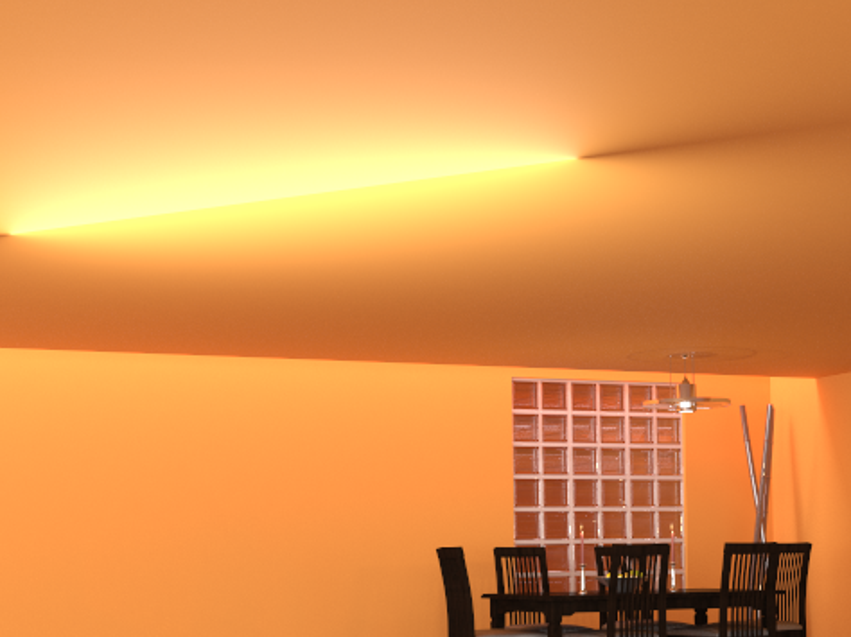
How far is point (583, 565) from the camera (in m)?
7.348
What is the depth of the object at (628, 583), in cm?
754.7
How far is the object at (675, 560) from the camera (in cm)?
766.3
